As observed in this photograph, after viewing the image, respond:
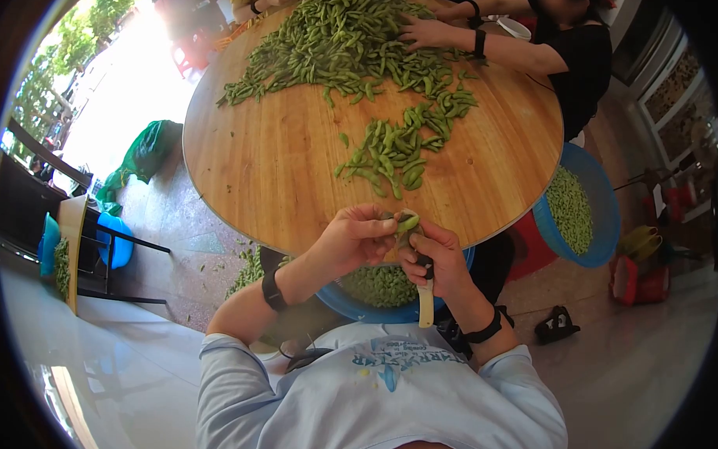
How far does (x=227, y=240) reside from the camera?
3.988 ft

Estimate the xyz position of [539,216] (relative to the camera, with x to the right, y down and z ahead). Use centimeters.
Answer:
(52.5, -1.9, 55.7)

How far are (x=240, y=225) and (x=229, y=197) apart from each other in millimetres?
73

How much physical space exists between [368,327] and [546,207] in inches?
21.26

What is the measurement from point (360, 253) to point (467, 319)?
194 millimetres

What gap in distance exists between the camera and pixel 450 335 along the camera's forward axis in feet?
1.182

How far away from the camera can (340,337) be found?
43.4cm

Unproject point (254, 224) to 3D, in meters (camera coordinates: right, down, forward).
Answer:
(-0.195, 0.001, 0.421)

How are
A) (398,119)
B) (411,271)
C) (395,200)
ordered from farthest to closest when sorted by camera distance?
(398,119) > (395,200) > (411,271)

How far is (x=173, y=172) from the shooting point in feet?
4.608

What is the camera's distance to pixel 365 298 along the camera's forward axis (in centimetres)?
58.6

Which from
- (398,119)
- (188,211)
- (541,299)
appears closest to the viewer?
(398,119)

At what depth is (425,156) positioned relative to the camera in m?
0.425

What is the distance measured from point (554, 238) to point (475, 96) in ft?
1.404

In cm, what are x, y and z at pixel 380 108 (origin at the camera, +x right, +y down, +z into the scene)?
(4.4, -24.4, 46.4)

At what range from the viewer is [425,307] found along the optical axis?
0.330 metres

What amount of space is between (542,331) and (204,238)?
6.420 ft

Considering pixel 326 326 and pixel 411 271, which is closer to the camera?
pixel 411 271

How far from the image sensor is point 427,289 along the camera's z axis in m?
0.320

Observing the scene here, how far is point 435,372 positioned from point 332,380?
127 mm

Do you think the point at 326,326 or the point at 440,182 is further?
the point at 326,326

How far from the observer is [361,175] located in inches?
16.65

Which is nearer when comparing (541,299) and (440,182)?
(440,182)
